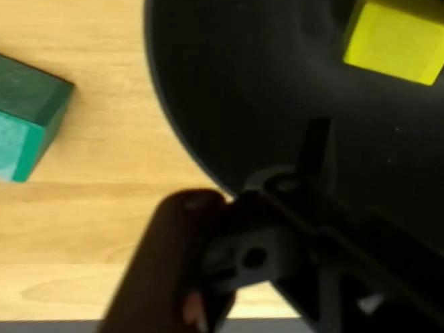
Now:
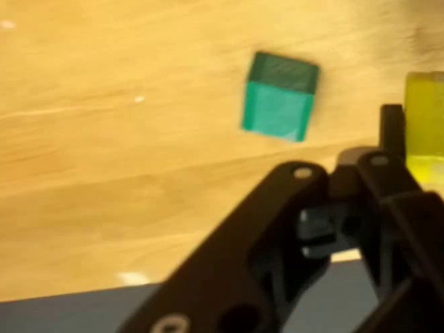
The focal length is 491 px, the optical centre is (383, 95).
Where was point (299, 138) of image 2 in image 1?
[19, 177]
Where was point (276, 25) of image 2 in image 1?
[11, 18]
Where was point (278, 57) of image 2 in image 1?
[13, 61]
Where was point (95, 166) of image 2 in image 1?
out of view
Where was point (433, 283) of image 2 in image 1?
on the gripper
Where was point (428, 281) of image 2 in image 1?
on the gripper
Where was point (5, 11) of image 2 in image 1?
out of view
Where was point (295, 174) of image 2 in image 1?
on the gripper
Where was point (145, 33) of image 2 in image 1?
out of view
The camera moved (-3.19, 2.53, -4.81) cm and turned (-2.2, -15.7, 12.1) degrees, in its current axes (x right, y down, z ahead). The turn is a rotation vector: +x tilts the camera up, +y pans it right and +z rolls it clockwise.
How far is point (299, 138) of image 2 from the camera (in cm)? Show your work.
Match in image 1: (19, 177)
Lens distortion: small
Without the rotation = (19, 177) rotated by (2.2, 15.7, -12.1) degrees = (216, 199)
Shift in x = 216 - 299 = -83 px
Pixels from centre = 216 - 383 = -167 px
Depth = (focal length * move right - pixels from centre * move ahead) / shift = (491 * (-3.19) - (-167) * (-4.81)) / (-83) = (-1566.29 - 803.27) / (-83) = -2369.56 / (-83) = 28.5 cm
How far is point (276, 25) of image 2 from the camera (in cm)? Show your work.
Match in image 1: (11, 18)
Lens distortion: small
Without the rotation = (11, 18) rotated by (2.2, 15.7, -12.1) degrees = (180, 67)
Shift in x = 180 - 276 = -96 px
Pixels from centre = 180 - 383 = -203 px
Depth = (focal length * move right - pixels from centre * move ahead) / shift = (491 * (-3.19) - (-203) * (-4.81)) / (-96) = (-1566.29 - 976.43) / (-96) = -2542.72 / (-96) = 26.5 cm
